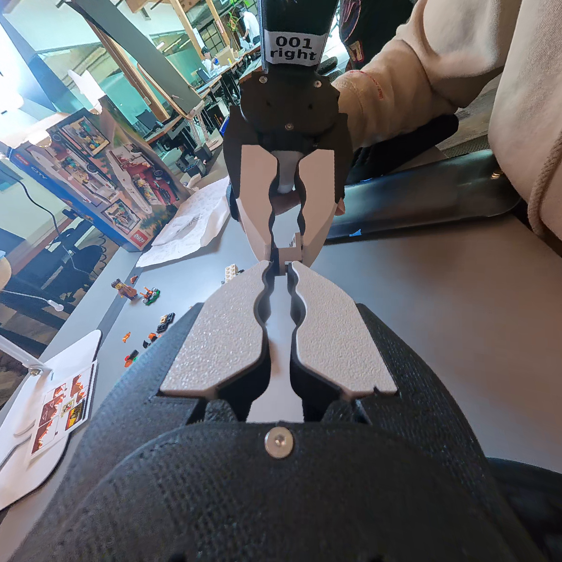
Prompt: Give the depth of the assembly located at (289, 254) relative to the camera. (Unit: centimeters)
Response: 13.7cm.

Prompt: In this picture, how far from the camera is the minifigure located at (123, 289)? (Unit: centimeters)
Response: 42.2cm.

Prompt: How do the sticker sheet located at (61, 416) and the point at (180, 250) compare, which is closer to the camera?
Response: The sticker sheet located at (61, 416).

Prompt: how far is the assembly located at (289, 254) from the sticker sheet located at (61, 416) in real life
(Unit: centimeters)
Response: 38.8cm.

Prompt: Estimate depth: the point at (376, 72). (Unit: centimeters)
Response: 25.7cm.

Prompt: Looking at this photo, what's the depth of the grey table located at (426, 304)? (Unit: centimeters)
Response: 19.8cm.

